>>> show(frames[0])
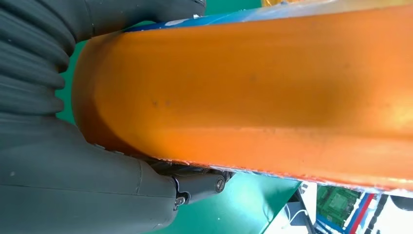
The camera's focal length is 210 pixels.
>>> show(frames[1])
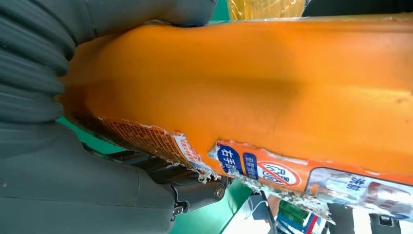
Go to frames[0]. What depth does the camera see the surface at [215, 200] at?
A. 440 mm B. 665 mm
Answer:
A. 440 mm
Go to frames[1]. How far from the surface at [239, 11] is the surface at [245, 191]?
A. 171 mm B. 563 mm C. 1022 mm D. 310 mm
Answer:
B. 563 mm
